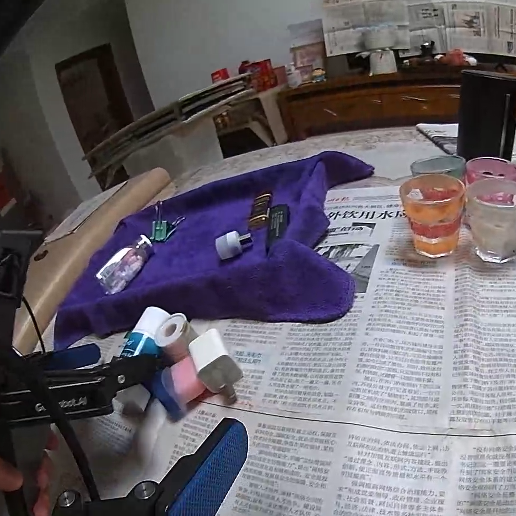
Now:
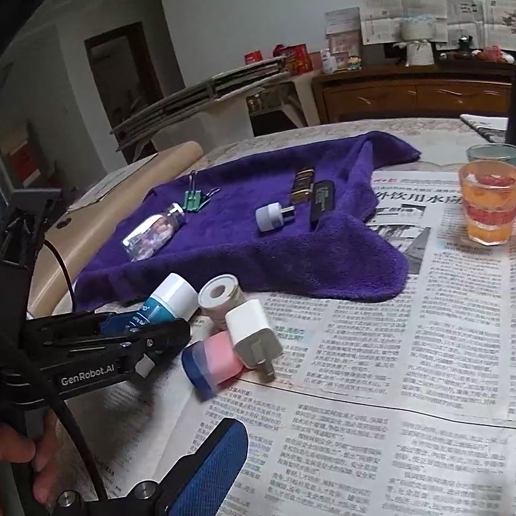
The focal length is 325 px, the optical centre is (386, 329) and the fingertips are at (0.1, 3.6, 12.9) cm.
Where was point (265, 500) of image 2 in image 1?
[233, 512]
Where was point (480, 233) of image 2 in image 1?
[425, 246]
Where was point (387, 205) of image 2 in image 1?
[339, 225]
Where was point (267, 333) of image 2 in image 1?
[225, 359]
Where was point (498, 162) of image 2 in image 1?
[439, 175]
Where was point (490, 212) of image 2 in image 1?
[431, 226]
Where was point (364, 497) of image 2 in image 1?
[317, 505]
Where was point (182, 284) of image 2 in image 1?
[158, 314]
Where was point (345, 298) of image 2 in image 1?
[297, 321]
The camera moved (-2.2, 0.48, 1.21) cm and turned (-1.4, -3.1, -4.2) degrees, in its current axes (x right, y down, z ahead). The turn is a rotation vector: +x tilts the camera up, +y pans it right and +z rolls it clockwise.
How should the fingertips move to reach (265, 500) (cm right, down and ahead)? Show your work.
Match in image 1: (233, 512)
Lens distortion: too large to triangulate
Estimated depth ≈ 13.4 cm
Right of the camera ≈ -5.8 cm
Down from the camera ≈ 8.3 cm
Offset = (right, down, depth) - fingertips = (-5.8, 8.3, 13.4) - (0.1, 3.6, 12.9) = (-5.9, 4.7, 0.5) cm
Between the fingers? no
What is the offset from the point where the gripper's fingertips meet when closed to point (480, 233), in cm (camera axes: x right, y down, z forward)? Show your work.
Match in image 1: (425, 246)
Lens distortion: too large to triangulate
Estimated depth ≈ 22.7 cm
Right of the camera ≈ 7.0 cm
Down from the camera ≈ -7.2 cm
Offset = (right, down, depth) - fingertips = (7.0, -7.2, 22.7) - (0.1, 3.6, 12.9) = (6.9, -10.8, 9.8) cm
Between the fingers? no
